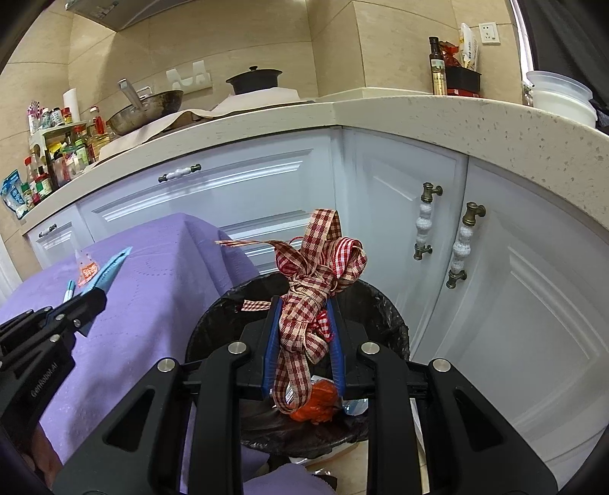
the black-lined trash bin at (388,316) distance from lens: 11in
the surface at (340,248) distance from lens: 5in
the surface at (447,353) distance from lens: 12in
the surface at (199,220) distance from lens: 19in
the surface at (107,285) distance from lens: 5in
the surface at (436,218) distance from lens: 11in
